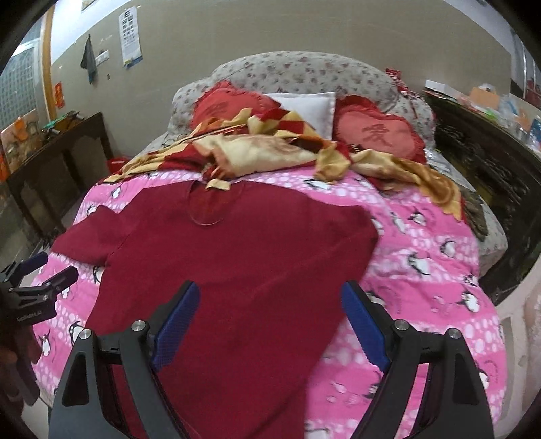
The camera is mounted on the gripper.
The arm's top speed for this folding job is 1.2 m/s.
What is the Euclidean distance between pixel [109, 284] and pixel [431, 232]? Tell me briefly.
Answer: 65.9 centimetres
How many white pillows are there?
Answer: Just one.
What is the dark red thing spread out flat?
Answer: It is a long-sleeved shirt.
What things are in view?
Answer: A bed, pillows, a shirt, a blanket, desks and black gripper arms.
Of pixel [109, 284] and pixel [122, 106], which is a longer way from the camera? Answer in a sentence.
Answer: I'd go with pixel [122, 106].
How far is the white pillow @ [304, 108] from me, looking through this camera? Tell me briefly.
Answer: Roughly 71.3 centimetres from the viewpoint.
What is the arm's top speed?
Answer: 1.2 m/s
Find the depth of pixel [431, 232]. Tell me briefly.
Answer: Roughly 37.2 centimetres from the viewpoint.
